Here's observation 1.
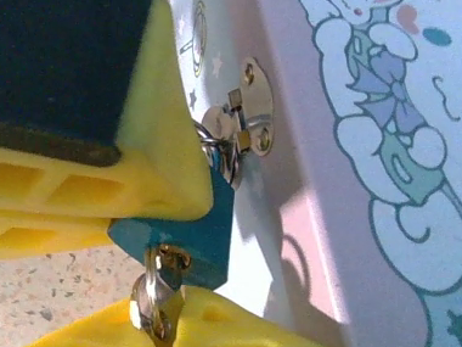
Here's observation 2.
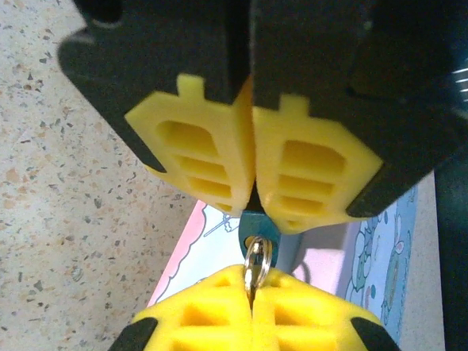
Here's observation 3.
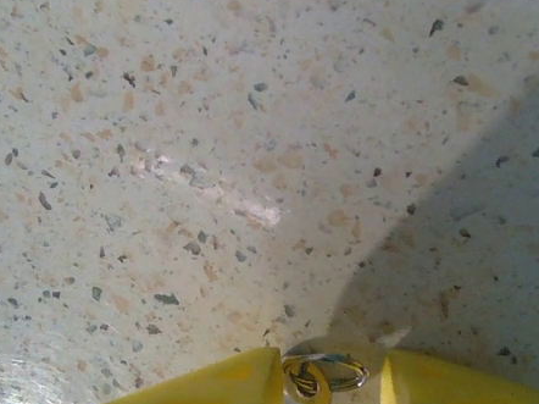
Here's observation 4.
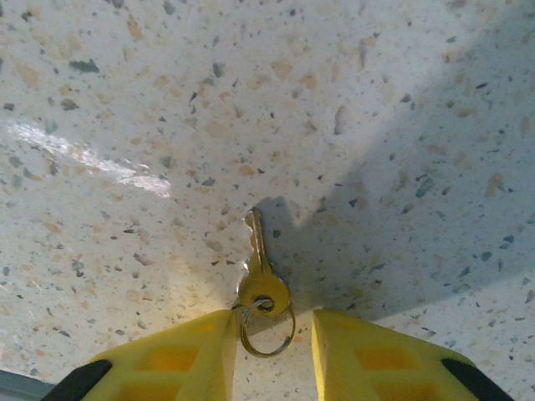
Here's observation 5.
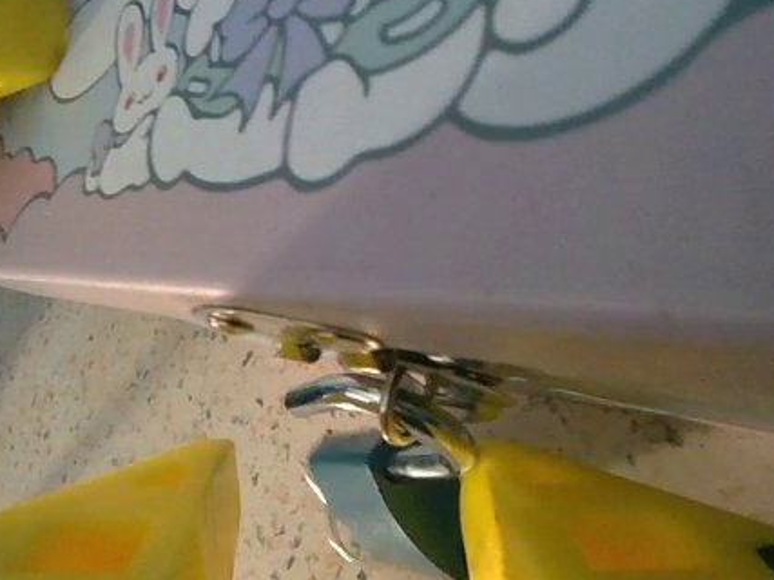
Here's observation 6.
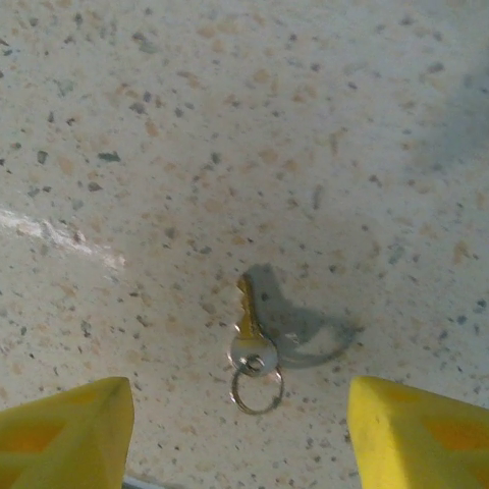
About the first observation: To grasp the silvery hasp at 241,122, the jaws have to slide right.
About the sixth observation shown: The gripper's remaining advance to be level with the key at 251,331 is 0.02 meters.
